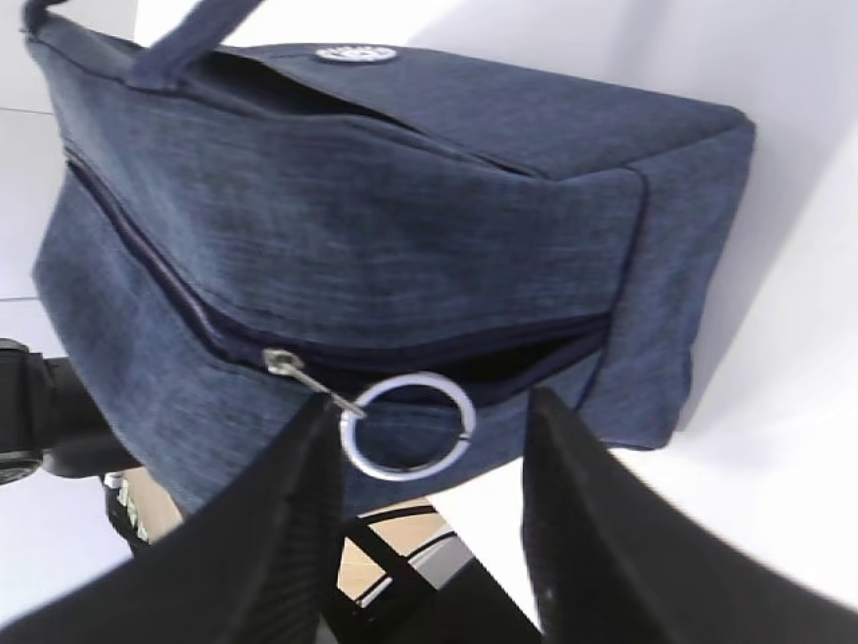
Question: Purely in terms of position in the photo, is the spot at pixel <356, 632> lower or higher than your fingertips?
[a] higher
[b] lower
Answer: b

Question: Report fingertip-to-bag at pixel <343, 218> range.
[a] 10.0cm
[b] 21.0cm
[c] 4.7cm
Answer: c

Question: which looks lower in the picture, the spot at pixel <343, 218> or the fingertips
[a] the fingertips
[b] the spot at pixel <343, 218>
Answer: a

